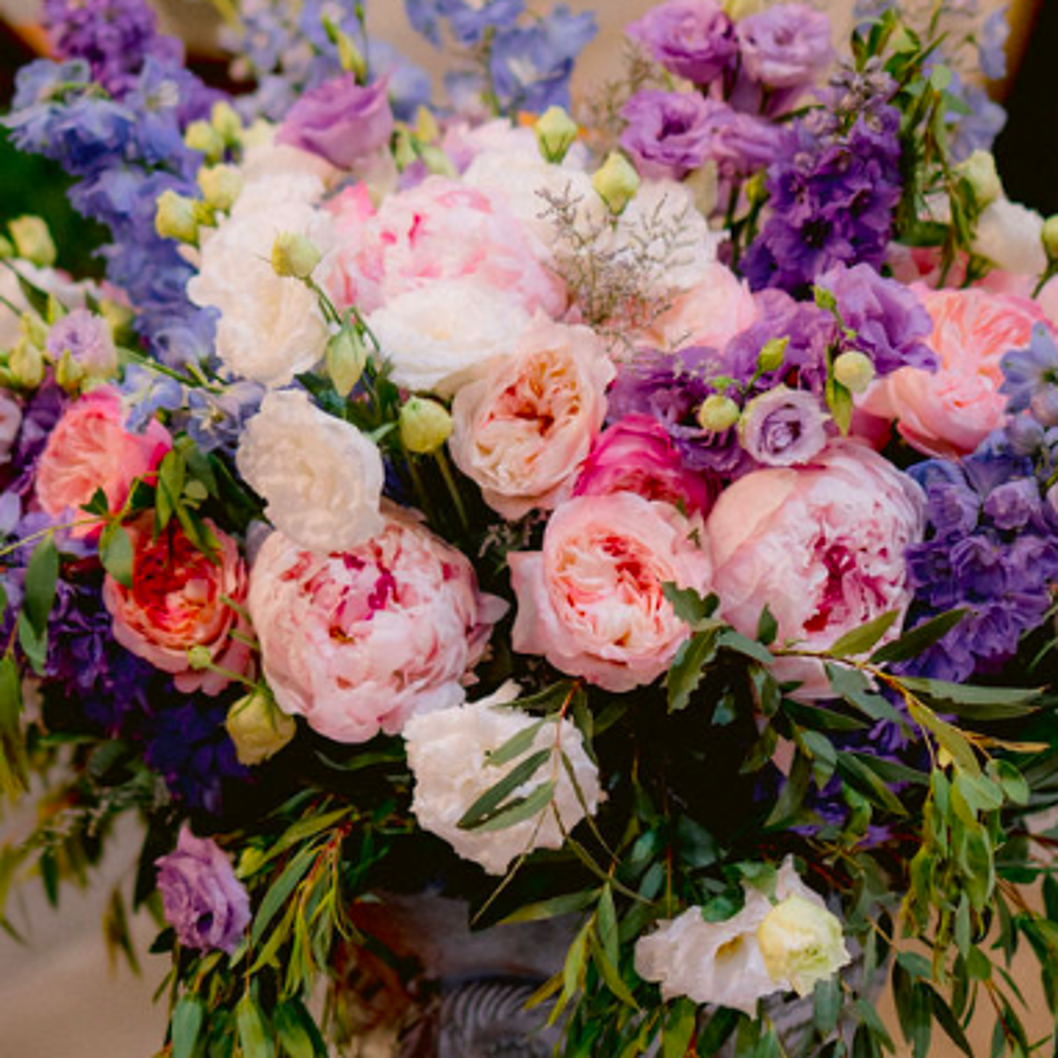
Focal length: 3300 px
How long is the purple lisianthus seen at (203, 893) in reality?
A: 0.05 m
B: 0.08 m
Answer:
A
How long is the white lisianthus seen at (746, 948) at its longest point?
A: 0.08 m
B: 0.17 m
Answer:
A
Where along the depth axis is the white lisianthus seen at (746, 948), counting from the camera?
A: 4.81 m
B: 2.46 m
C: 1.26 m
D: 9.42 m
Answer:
C
